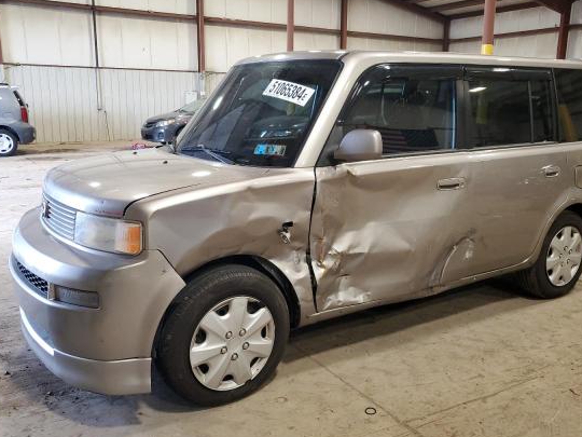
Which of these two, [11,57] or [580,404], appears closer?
[580,404]

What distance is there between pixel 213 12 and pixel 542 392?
1823 cm

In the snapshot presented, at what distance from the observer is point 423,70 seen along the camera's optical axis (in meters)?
3.35

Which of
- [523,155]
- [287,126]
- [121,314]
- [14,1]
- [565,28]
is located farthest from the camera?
[565,28]

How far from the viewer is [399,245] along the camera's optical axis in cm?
326

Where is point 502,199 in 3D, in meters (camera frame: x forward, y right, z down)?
(3.67, 1.37, -0.13)

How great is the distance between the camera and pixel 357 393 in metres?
2.95

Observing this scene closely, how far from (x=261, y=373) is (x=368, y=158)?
1.22 metres

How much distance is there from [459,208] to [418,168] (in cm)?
43

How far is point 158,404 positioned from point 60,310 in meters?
0.73

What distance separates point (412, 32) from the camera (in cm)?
2339

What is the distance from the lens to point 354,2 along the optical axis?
21.6m

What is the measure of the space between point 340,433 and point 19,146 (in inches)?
623

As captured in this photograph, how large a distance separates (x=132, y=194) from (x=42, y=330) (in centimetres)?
78

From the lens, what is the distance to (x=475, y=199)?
3.54 m

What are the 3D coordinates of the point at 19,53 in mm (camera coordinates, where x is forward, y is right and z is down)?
(16532, -7614, -4634)

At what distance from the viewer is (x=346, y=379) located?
3092mm

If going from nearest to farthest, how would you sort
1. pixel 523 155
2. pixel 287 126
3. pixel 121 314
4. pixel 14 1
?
pixel 121 314 < pixel 287 126 < pixel 523 155 < pixel 14 1

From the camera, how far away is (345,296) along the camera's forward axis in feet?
10.2

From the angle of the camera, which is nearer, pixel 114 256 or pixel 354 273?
pixel 114 256

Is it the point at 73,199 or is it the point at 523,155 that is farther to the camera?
the point at 523,155

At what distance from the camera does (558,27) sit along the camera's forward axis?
20.2m

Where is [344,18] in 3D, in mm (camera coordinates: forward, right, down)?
(21186, 1969, -7331)
